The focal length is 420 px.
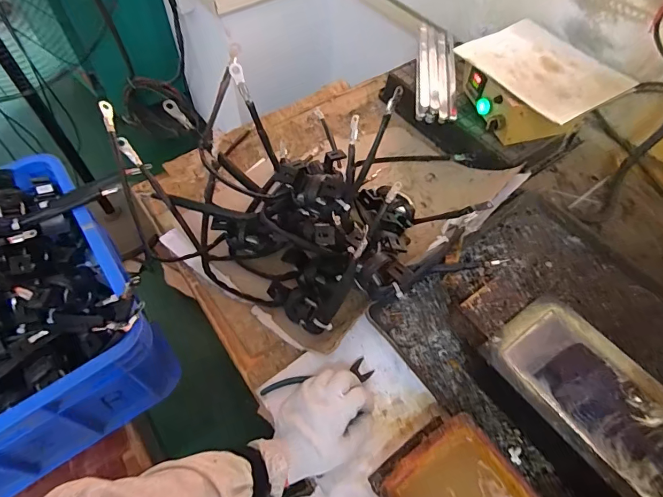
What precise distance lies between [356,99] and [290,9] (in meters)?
0.672

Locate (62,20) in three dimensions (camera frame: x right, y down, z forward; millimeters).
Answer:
(-732, -620, 1129)

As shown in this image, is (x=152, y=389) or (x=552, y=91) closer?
(x=152, y=389)

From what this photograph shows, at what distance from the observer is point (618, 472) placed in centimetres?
44.9

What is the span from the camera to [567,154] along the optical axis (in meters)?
0.835

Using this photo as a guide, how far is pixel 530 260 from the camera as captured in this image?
2.269ft

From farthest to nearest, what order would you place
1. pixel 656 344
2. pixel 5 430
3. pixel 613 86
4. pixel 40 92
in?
1. pixel 40 92
2. pixel 613 86
3. pixel 656 344
4. pixel 5 430

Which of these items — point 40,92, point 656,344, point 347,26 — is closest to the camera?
point 656,344

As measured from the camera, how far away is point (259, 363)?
0.613 m

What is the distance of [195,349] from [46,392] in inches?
36.01

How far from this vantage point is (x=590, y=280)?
0.670 meters

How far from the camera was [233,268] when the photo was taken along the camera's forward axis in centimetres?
69.4

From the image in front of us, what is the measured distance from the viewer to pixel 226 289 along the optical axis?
68.4 centimetres

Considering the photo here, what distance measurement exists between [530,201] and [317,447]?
0.561 metres

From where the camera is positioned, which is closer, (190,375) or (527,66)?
(527,66)

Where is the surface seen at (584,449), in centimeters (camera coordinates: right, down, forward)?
(27.1, 21.5, 45.2)

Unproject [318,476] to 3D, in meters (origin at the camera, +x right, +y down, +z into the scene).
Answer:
(-0.015, 0.273, 0.500)

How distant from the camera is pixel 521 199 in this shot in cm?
75.7

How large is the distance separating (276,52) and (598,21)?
1081 millimetres

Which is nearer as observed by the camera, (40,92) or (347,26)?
(40,92)

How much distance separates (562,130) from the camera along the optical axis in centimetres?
77.6

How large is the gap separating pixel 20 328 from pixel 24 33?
95.8 centimetres

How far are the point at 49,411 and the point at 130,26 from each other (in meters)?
1.756
